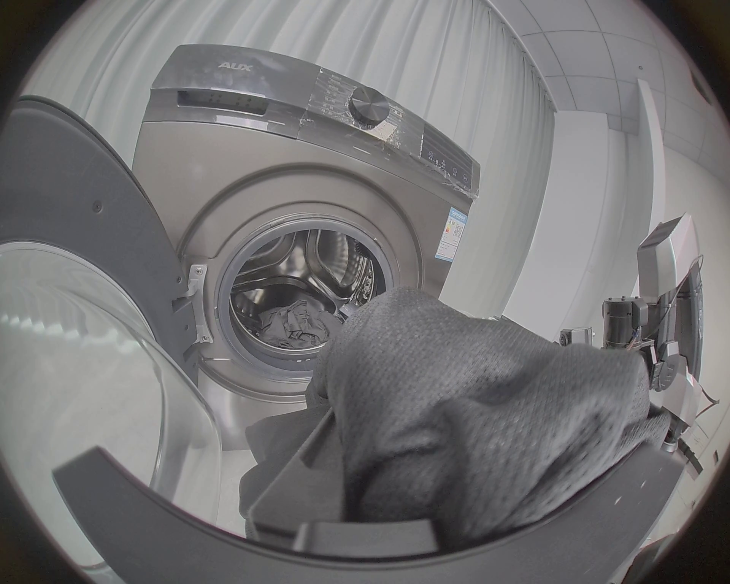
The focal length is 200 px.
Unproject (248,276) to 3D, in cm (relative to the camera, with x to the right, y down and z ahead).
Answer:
(-33.2, -4.1, 51.7)

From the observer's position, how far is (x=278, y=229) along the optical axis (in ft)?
0.820

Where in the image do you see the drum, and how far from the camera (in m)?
(293, 322), 0.492 m

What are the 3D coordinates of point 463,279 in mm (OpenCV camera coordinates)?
(776, -91, 1445)

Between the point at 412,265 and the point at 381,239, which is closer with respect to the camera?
the point at 381,239

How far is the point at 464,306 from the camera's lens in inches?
63.67

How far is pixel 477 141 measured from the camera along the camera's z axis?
94.9 centimetres

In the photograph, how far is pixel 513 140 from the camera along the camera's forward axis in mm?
1069

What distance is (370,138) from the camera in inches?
9.33

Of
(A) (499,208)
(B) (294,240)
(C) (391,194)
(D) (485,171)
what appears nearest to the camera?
(C) (391,194)

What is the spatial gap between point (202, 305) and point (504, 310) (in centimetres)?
276.5

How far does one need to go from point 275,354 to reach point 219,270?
0.757ft

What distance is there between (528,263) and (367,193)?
248.7 centimetres

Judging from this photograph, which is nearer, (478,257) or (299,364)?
(299,364)

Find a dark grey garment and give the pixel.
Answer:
[470, 403]

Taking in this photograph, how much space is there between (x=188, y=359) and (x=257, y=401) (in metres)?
0.208

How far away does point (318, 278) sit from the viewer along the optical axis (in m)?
0.615

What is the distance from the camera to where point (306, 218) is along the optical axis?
0.857 ft

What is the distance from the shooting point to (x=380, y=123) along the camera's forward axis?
0.758 feet
